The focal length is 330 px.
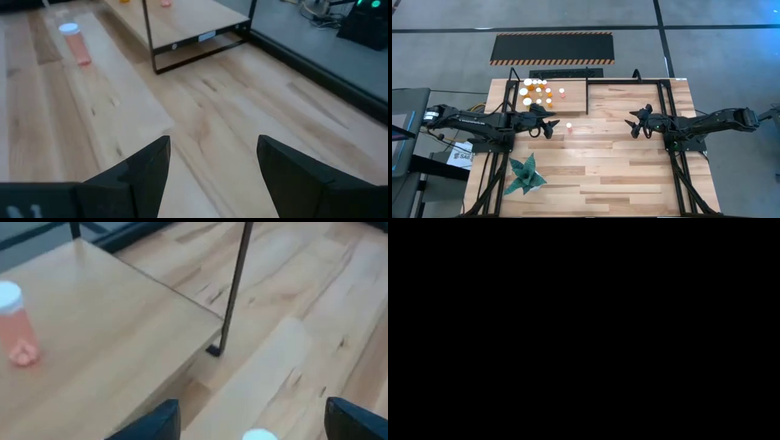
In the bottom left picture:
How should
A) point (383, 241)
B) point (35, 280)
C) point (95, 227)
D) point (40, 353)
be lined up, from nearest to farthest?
point (40, 353)
point (35, 280)
point (383, 241)
point (95, 227)

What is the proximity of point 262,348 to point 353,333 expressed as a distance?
0.12 m

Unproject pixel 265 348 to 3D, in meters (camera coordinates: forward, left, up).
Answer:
(0.356, -0.078, -0.020)

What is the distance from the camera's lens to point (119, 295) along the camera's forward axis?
324mm

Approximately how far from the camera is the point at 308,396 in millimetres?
316

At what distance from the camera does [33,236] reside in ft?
6.35

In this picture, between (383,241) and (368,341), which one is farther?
(383,241)

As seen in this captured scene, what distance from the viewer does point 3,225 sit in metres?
1.99

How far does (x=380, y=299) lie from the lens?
17.22 inches

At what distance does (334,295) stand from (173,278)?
0.21 m

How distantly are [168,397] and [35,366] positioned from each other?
110 mm

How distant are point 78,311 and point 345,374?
0.891 ft

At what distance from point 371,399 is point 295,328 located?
11.3 centimetres

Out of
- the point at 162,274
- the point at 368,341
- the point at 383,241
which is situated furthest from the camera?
the point at 383,241

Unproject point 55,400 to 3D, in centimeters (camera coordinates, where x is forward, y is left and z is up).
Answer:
(24.1, 9.8, -4.9)

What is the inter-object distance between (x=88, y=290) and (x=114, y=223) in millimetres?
1914

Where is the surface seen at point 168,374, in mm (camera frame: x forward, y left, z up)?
(264, 20, -35)

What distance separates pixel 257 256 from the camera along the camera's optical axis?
1.581ft

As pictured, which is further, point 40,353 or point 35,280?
point 35,280

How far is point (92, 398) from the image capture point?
9.62 inches

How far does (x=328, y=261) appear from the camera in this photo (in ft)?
1.61

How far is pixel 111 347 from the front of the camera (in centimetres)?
27.9
